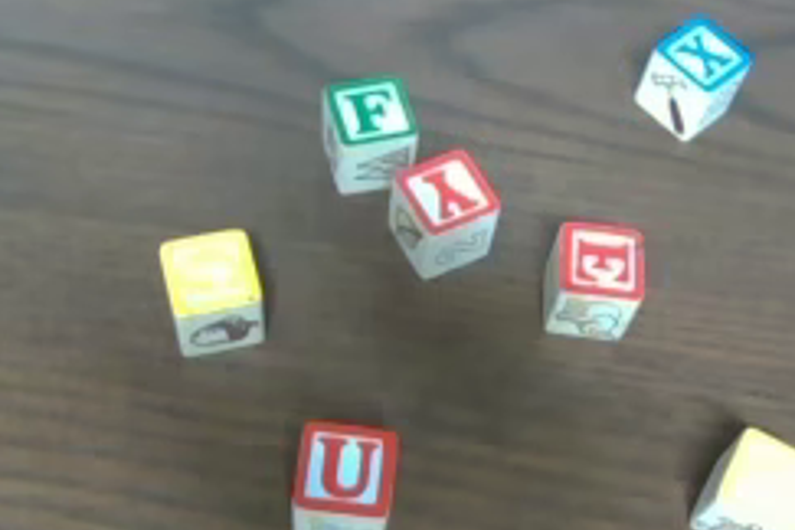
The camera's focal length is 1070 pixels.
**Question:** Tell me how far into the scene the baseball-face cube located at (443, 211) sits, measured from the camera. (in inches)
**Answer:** 15.0 inches.

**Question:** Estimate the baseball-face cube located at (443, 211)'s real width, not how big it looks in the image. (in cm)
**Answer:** 4.0 centimeters.

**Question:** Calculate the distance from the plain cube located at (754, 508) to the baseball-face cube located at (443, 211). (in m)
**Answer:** 0.148 meters.

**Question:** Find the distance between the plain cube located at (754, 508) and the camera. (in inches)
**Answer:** 13.6 inches.

